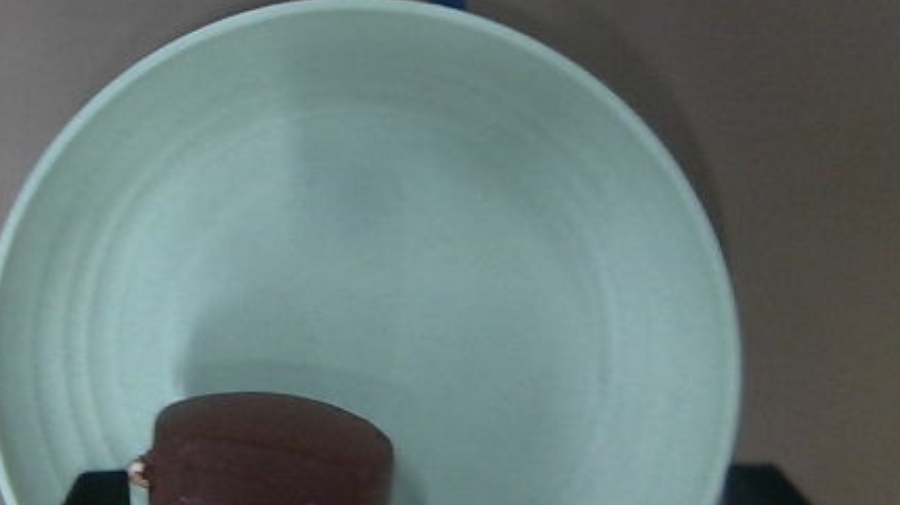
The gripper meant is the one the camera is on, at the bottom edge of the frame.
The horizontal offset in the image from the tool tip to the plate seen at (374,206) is 4 millimetres to the left.
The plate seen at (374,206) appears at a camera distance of 274 millimetres.
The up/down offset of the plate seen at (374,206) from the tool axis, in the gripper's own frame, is 27 millimetres up.
